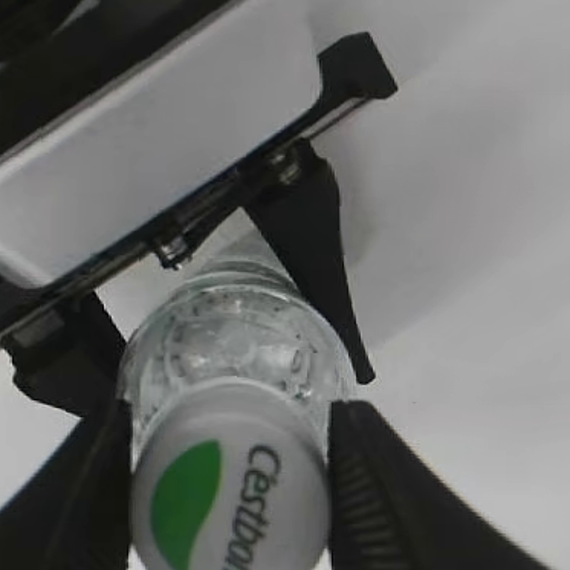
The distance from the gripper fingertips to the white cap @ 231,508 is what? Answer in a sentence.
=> The Euclidean distance from the gripper fingertips to the white cap @ 231,508 is 1.7 centimeters.
